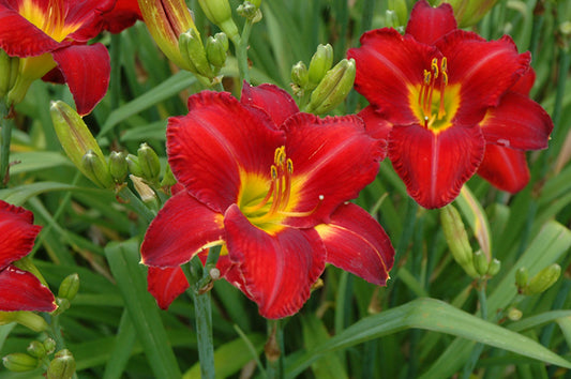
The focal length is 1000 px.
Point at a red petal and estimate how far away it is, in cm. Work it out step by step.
Pixel: (220, 147)
Edges: (186, 188), (248, 111)
Apparent span = √((248 − 186)² + (188 − 111)²) = 99 px
True span ≈ 5.0 cm
Depth = focal length × true span / apparent span = 1000 × 5.0 / 99 = 50.5 cm
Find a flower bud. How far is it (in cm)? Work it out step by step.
Pixel: (79, 143)
Edges: (53, 102), (107, 187)
Apparent span = √((107 − 53)² + (187 − 102)²) = 101 px
True span ≈ 5.4 cm
Depth = focal length × true span / apparent span = 1000 × 5.4 / 101 = 53.5 cm
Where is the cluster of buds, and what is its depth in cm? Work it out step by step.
Pixel: (464, 246)
Edges: (440, 210), (486, 276)
Apparent span = √((486 − 440)² + (276 − 210)²) = 80 px
True span ≈ 5.2 cm
Depth = focal length × true span / apparent span = 1000 × 5.2 / 80 = 65.0 cm
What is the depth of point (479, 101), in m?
0.617
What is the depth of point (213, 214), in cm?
50.4
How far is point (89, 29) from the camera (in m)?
0.602
